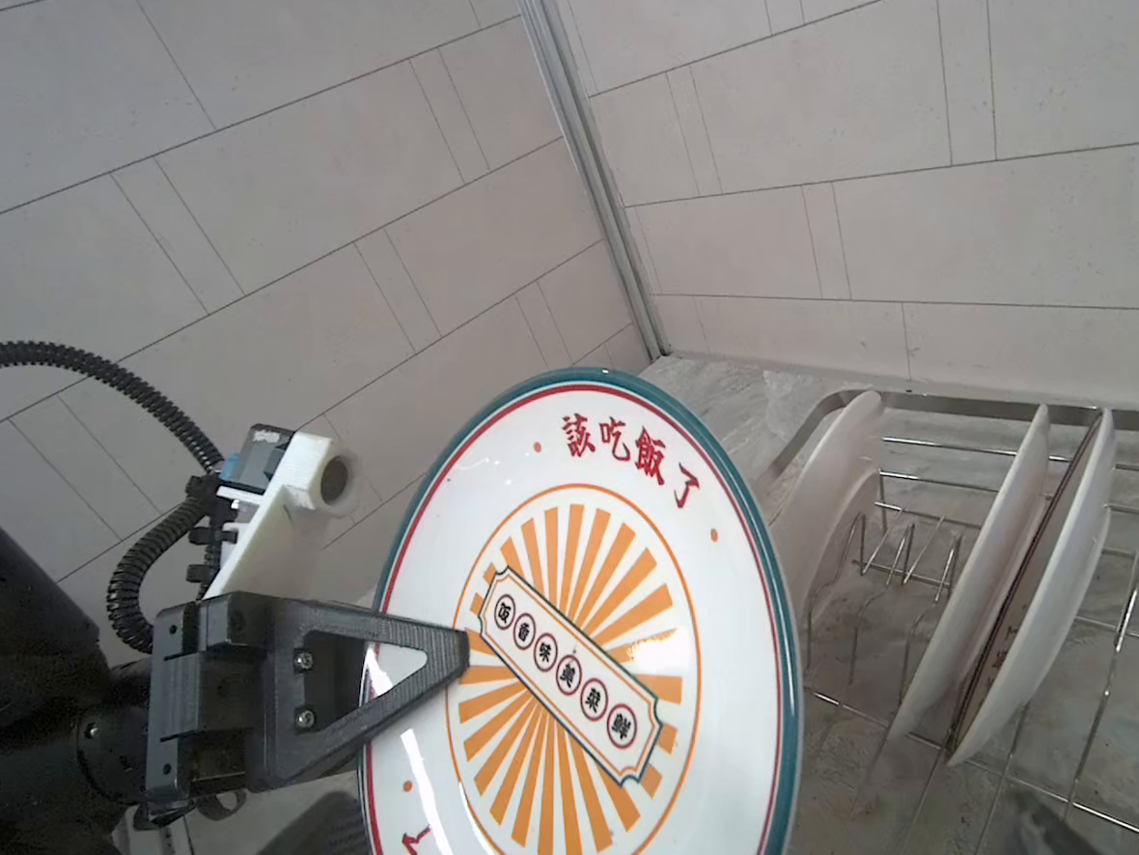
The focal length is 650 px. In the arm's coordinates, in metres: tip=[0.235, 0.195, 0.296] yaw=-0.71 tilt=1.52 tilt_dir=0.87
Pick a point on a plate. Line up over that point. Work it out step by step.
Plate: at (575, 803)
Going straight down, the gripper lands: below the picture
Gap right in the picture ≈ -0.057 m
Gap up in the picture ≈ 0.075 m
Picture right, in the arm's axes = (cos(yaw), sin(yaw)) = (cos(-0.71), sin(-0.71)) = (0.758, -0.652)
Picture up, in the arm's axes = (-sin(yaw), cos(yaw)) = (0.652, 0.758)
Move = gap right · picture right + gap up · picture up = -0.057 · (0.758, -0.652) + 0.075 · (0.652, 0.758) = (0.006, 0.094) m
Target = tip + move = (0.235, 0.195) + (0.006, 0.094) = (0.241, 0.289) m
Distance to move = √(0.006² + 0.094²) = 0.094 m
Already lined up (within 0.02 m)? 0.094 ≥ 0.02, so no
